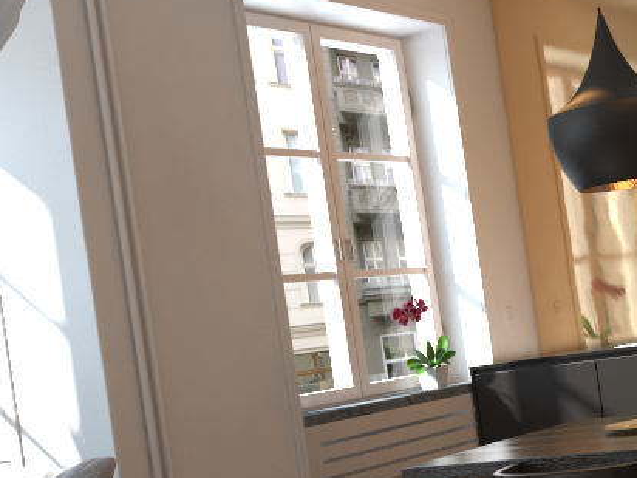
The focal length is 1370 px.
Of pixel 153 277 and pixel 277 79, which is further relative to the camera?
pixel 277 79

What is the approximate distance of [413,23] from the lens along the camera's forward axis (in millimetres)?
6389

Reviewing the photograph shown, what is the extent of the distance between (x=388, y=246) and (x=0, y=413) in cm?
4883

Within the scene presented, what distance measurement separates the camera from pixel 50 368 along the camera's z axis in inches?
185

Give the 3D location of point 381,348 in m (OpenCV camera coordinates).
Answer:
(2.40, 4.21, 52.28)

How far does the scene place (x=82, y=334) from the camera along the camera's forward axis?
15.0 ft

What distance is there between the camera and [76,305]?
460 centimetres

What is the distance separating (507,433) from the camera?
6.05 meters

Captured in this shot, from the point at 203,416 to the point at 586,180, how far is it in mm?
1668

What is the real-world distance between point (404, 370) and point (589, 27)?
153 ft

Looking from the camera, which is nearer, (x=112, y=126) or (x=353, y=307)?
(x=112, y=126)

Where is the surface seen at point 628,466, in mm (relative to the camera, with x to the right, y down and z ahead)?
(743, 545, 3204)

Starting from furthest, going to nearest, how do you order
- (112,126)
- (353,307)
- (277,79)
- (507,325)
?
(277,79) → (507,325) → (353,307) → (112,126)

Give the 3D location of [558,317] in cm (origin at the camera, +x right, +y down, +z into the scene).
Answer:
(119, 39, 667)

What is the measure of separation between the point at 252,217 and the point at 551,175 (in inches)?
79.8

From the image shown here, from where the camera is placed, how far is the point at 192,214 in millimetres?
4972

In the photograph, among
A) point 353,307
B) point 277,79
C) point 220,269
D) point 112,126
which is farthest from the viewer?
point 277,79

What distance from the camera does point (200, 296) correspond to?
16.2 feet

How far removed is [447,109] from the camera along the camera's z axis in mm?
6494

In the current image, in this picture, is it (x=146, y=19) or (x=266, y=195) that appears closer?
(x=146, y=19)

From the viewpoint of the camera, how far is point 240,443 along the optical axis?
4.96m

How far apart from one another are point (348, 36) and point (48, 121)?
6.58ft

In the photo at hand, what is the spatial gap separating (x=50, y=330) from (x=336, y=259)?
5.31 ft
